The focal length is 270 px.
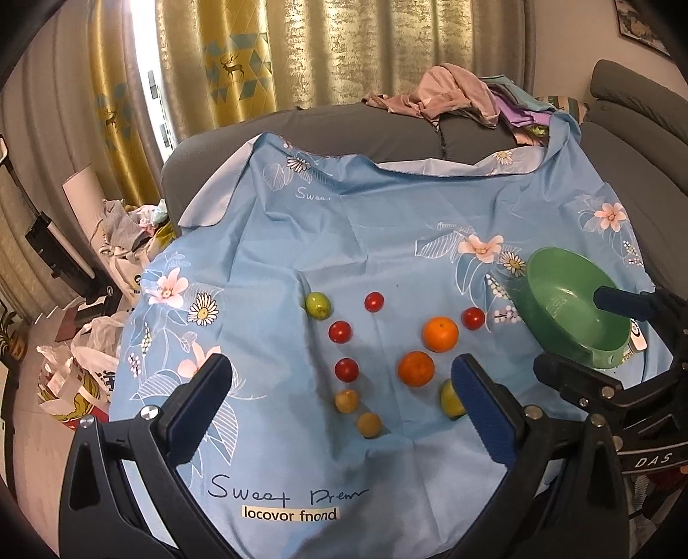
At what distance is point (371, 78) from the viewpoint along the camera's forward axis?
2.687ft

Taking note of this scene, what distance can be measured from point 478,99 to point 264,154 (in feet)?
1.94

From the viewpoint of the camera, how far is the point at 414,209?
0.55m

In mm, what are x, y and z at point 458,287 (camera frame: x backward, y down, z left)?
(-387, 9, -178)

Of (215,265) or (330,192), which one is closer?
(215,265)

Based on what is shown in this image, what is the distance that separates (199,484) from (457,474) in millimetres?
274

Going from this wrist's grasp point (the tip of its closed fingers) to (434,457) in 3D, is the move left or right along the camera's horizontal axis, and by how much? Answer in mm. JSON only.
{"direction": "right", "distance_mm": 86}

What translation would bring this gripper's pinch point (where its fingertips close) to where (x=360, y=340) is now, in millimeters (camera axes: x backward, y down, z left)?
(-209, 43, -21)

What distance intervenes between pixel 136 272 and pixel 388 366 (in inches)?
25.12

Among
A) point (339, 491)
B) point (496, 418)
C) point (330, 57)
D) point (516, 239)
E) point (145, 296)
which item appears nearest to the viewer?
point (496, 418)

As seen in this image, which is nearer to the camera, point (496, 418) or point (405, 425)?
point (496, 418)

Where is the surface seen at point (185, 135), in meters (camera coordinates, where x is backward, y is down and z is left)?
(-0.746, -0.546, 0.597)

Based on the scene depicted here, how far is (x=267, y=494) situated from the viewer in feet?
0.64

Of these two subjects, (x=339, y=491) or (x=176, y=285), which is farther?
(x=176, y=285)

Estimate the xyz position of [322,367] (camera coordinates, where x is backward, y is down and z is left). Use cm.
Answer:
(-29.9, 10.2, 2.7)

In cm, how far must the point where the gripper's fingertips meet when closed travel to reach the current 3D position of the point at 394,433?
18.1

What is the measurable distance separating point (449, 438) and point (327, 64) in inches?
45.16

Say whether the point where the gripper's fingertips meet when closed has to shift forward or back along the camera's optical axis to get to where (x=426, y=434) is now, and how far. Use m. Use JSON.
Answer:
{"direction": "forward", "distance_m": 0.091}

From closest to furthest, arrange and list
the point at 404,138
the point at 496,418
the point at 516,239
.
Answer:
the point at 496,418, the point at 516,239, the point at 404,138

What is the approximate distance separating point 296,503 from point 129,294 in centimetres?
67.5

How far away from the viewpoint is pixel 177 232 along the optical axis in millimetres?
589

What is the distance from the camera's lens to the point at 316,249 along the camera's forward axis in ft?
1.41

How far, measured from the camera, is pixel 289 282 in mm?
379

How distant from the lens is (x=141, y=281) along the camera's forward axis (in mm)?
419

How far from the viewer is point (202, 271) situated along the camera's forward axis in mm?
429

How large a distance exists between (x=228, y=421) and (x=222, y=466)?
0.06 meters

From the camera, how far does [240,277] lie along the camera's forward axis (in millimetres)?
422
